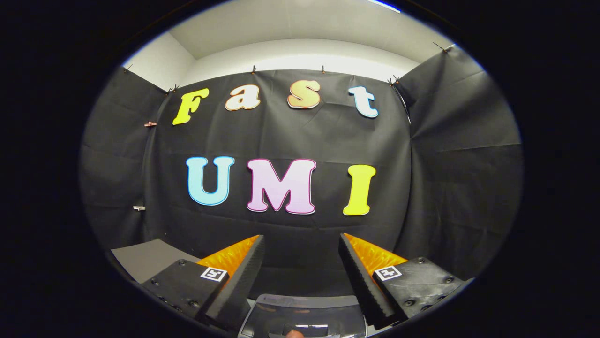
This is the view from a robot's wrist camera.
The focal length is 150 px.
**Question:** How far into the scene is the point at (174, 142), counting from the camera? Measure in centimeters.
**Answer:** The camera is 62.1cm from the point at (174, 142).

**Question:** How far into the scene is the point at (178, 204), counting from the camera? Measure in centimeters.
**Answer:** It's 61.3cm away.

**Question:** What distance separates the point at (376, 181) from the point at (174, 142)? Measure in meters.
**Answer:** I'd say 1.115m.

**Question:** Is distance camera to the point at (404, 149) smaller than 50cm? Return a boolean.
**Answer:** false

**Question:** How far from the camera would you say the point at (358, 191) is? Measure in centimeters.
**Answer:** Depth: 66.7cm.

